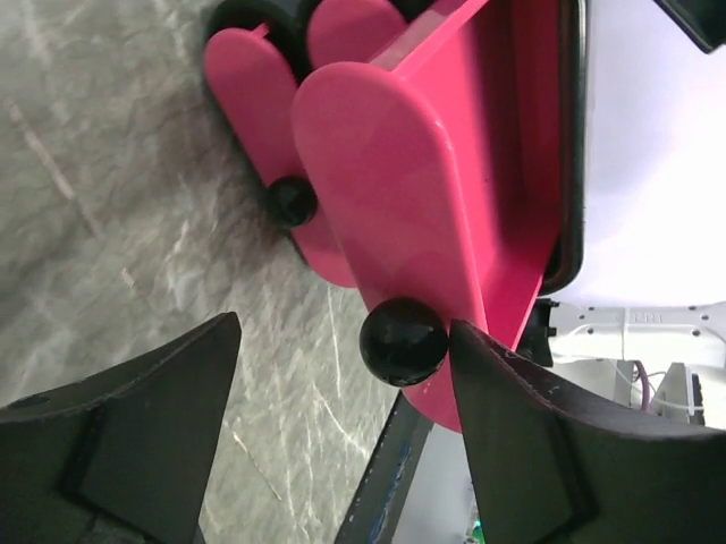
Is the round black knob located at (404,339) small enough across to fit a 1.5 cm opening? No
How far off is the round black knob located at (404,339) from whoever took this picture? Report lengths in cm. 14.6 cm
